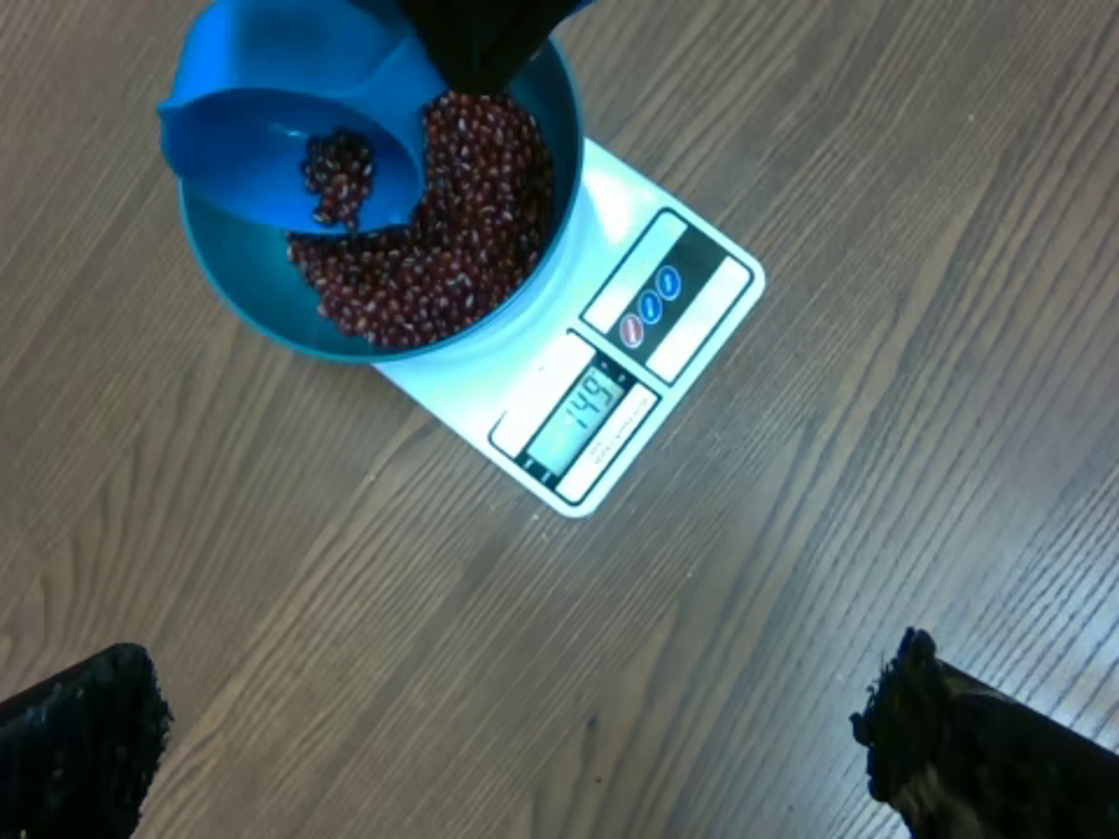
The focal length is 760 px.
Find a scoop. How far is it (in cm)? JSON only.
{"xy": [299, 68], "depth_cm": 22.5}
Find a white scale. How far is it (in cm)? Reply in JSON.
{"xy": [558, 388], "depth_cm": 36.5}
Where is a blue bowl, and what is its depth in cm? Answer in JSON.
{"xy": [252, 271], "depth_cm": 33.1}
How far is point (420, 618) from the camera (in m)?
0.385
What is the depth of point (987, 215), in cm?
35.9
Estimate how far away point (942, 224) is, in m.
0.362
